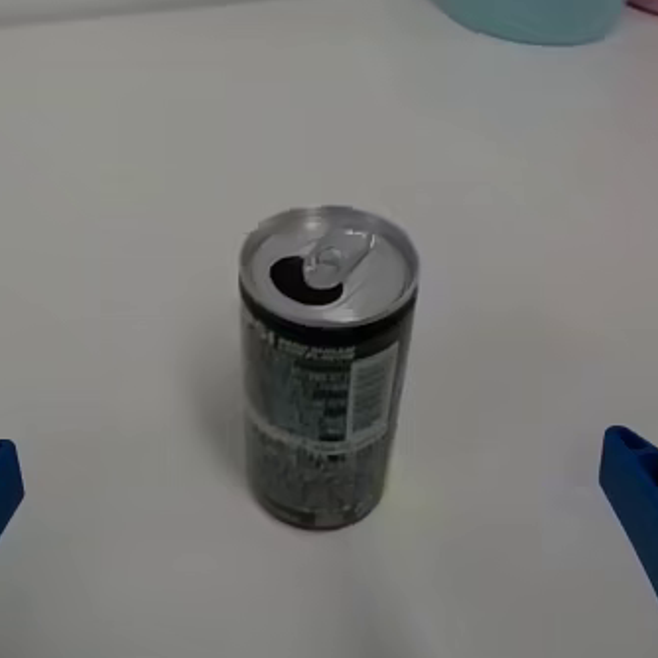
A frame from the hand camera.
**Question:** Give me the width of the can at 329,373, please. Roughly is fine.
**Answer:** The can at 329,373 is roughly 49mm across.

